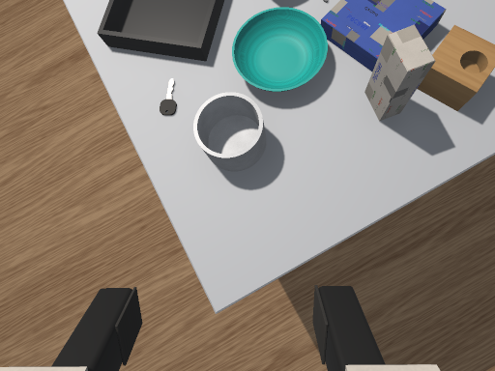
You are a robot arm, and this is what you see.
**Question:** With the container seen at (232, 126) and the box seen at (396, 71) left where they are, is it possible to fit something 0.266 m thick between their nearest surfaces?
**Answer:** Nope.

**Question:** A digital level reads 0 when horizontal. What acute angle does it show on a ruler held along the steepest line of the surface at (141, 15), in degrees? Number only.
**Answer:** 0

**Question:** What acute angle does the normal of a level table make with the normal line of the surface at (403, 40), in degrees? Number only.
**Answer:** 0

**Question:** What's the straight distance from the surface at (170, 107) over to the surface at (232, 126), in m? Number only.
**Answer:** 0.093

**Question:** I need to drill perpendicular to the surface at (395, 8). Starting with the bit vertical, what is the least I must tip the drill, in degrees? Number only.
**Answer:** 0

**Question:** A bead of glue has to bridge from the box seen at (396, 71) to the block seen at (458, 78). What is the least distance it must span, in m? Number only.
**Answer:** 0.029

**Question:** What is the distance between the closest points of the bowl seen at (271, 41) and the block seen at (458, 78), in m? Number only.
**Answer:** 0.114

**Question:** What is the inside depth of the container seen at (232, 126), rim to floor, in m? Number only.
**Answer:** 0.054

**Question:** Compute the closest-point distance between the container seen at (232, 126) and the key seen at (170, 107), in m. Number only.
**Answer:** 0.056

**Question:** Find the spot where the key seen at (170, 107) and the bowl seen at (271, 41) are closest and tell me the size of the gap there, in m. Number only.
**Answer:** 0.093

